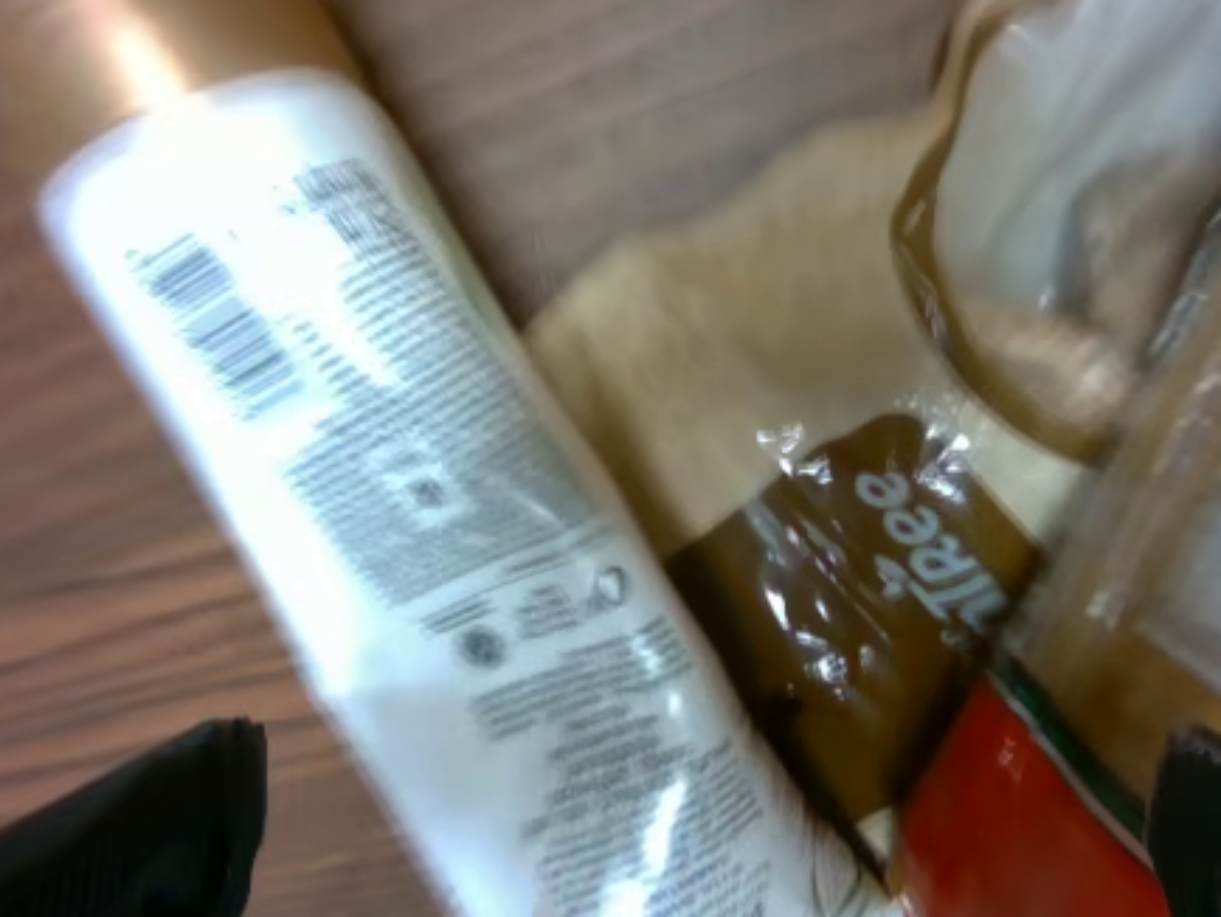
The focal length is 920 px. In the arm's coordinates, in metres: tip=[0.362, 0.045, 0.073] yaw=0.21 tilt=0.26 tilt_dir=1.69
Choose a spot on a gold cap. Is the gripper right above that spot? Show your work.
Gold cap: pixel (102, 23)
Going straight down, the gripper lands at: (697, 610)
Error right in the image: about -0.074 m
Error up in the image: about 0.082 m
Image right, in the arm's axes = (cos(yaw), sin(yaw)) = (cos(0.21), sin(0.21)) = (0.978, 0.208)
Image up, in the arm's axes = (-sin(yaw), cos(yaw)) = (-0.208, 0.978)
Move = error right * image right + error up * image up = -0.074 * (0.978, 0.208) + 0.082 * (-0.208, 0.978) = (-0.089, 0.065) m
Goal = tip + move = (0.362, 0.045) + (-0.089, 0.065) = (0.273, 0.110) m
Length of the move = sqrt((-0.089)^2 + 0.065^2) = 0.110 m
Lined up (within 0.02 m)? 0.110 >= 0.02, so no
